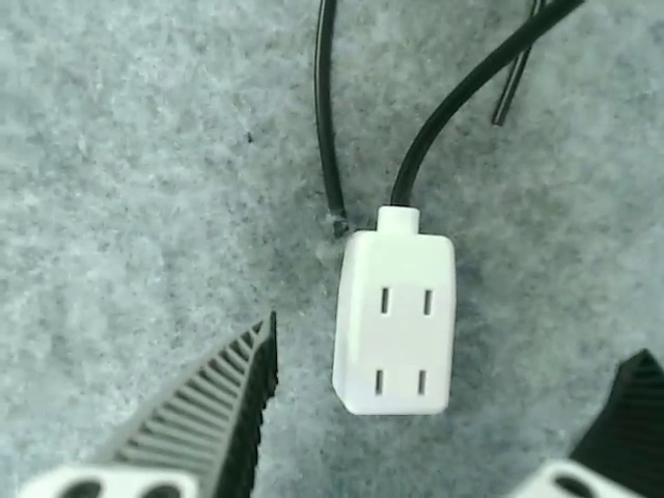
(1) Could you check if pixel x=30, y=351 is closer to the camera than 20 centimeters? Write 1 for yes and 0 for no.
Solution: 1
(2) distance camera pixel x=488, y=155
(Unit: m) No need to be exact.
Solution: It's roughly 0.14 meters from the lens.
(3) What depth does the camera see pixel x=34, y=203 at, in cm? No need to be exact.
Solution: About 13 centimeters.
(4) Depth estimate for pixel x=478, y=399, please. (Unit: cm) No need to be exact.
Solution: Roughly 15 centimeters.
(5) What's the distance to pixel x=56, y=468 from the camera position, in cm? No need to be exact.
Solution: The depth is 15 centimeters.
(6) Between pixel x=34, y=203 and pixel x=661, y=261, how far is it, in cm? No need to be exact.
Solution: Somewhere around 19 centimeters.
